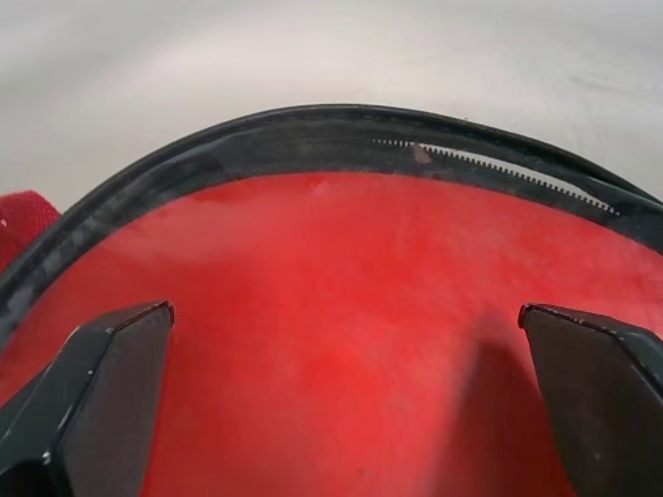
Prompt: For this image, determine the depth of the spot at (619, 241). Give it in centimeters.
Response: About 13.4 centimeters

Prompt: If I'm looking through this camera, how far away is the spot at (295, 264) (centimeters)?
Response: About 12.0 centimeters

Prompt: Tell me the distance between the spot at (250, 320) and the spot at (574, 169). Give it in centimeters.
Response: About 9.8 centimeters

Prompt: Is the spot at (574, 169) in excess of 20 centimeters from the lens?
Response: No

